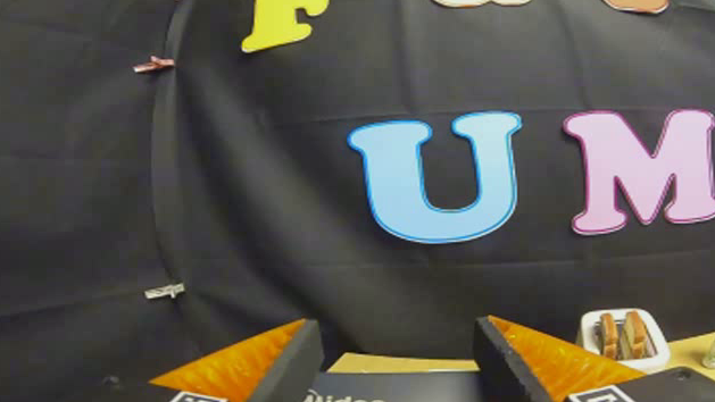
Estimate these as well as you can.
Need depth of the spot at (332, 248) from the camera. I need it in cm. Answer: Approximately 72.3 cm.
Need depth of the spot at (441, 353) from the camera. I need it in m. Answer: Depth: 0.684 m.
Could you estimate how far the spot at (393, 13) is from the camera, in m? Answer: The camera is 0.660 m from the spot at (393, 13).
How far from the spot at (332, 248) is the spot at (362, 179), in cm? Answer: It comes to 16.6 cm.
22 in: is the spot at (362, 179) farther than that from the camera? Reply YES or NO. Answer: YES.
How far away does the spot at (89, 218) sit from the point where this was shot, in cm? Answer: I'd say 65.6 cm.
